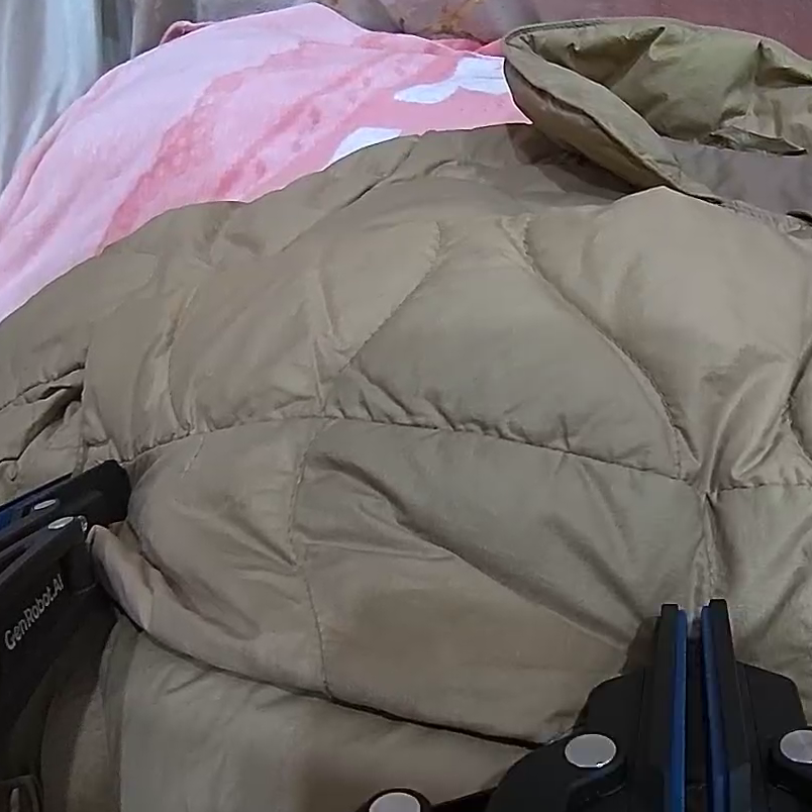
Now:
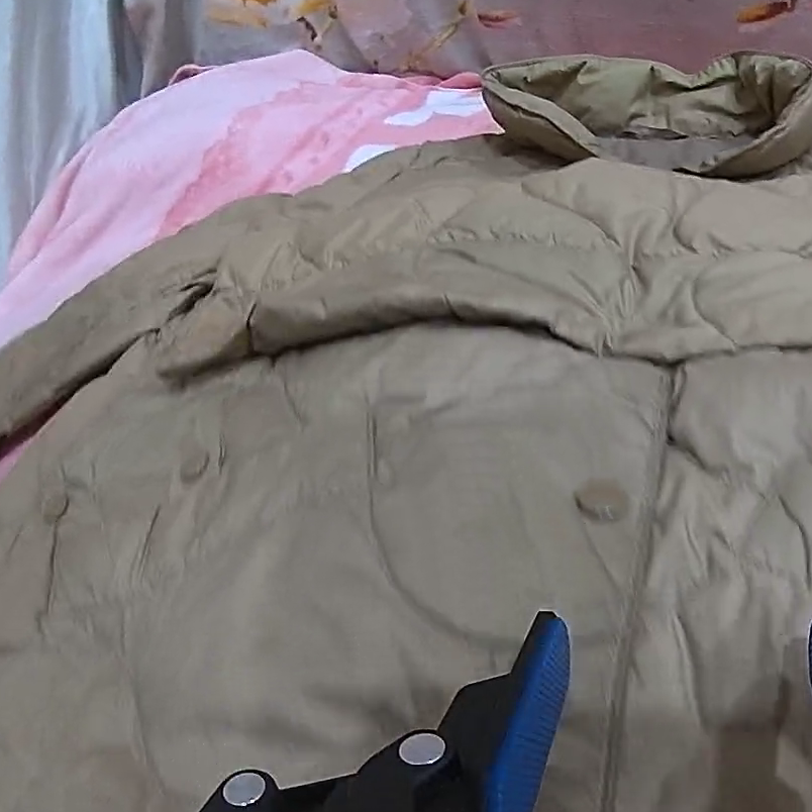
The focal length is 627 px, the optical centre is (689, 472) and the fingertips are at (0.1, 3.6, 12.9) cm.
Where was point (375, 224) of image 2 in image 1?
[259, 333]
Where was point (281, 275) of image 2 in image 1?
[147, 417]
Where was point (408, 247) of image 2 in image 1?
[297, 413]
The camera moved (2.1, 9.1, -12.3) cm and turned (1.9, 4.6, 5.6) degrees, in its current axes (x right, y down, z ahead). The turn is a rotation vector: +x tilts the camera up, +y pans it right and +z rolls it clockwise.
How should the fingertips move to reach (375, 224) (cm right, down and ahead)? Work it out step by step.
Match in image 1: (259, 333)
Lens distortion: large, but it mostly cancels out here
With the camera's turn undone = (259, 333) rotated by (-1.9, -4.6, -5.6) degrees = (172, 394)
Shift in x = 172 - 375 = -203 px
Pixels from centre = 172 - 689 = -517 px
Depth = (focal length · move right - pixels from centre · move ahead) / shift = (627 · 2.1 - (-517) · (-12.3)) / (-203) = (1316.7 - 6359.1) / (-203) = -5042.4 / (-203) = 24.8 cm
Right of the camera ≈ -14.6 cm
Down from the camera ≈ -11.5 cm
Offset = (right, down, depth) - fingertips = (-14.6, -11.5, 24.8) - (0.1, 3.6, 12.9) = (-14.7, -15.1, 11.9) cm
Between the fingers? no
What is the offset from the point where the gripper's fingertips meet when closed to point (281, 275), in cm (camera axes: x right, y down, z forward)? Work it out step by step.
Match in image 1: (147, 417)
Lens distortion: too large to triangulate
Depth ≈ 23.4 cm
Right of the camera ≈ -18.8 cm
Down from the camera ≈ -9.1 cm
Offset = (right, down, depth) - fingertips = (-18.8, -9.1, 23.4) - (0.1, 3.6, 12.9) = (-18.9, -12.7, 10.5) cm
Between the fingers? no
